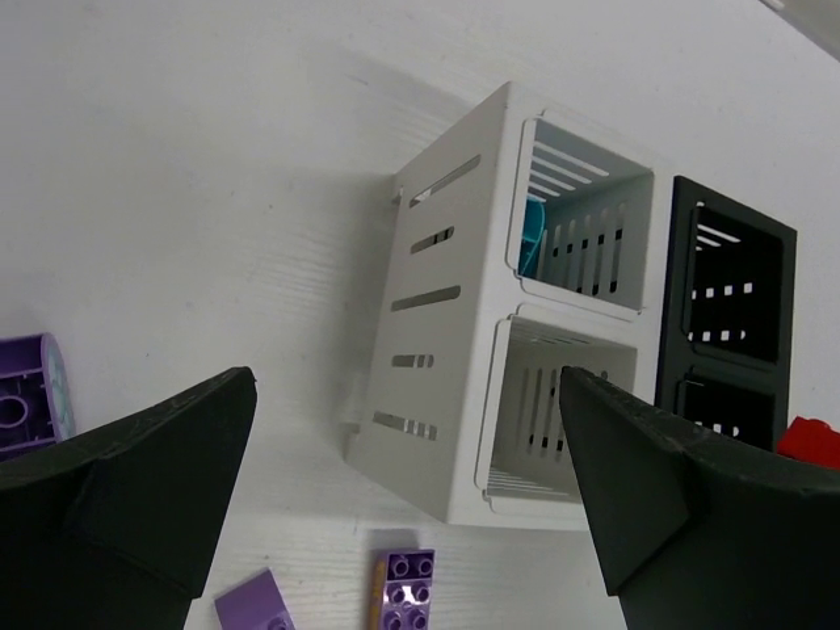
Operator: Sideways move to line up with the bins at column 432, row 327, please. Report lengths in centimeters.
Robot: 1 cm right
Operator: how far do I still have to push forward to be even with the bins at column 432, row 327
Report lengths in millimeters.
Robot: 67 mm
